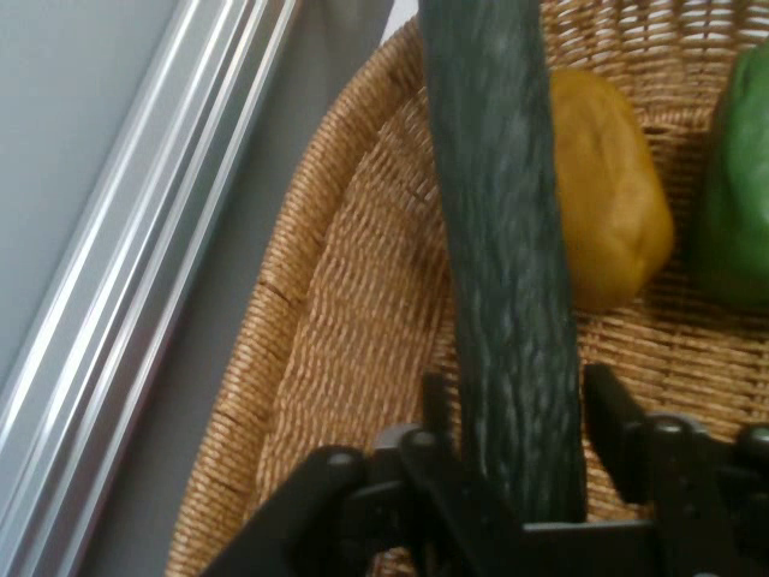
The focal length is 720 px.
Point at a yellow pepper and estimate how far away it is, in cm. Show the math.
Location: (607, 204)
Edges: (593, 74), (629, 301)
Size in the image = √((629 - 593)² + (301 - 74)²) = 230 px
True size ≈ 8.2 cm
Depth = focal length × true size / size in the image = 720 × 8.2 / 230 = 25.7 cm
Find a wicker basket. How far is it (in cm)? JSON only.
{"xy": [314, 362], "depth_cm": 28.1}
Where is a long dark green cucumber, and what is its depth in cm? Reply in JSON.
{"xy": [499, 216], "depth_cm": 16.4}
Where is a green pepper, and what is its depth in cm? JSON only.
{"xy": [739, 204], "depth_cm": 22.0}
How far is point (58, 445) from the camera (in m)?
0.325
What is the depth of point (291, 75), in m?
0.392
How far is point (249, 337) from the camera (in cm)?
26.6
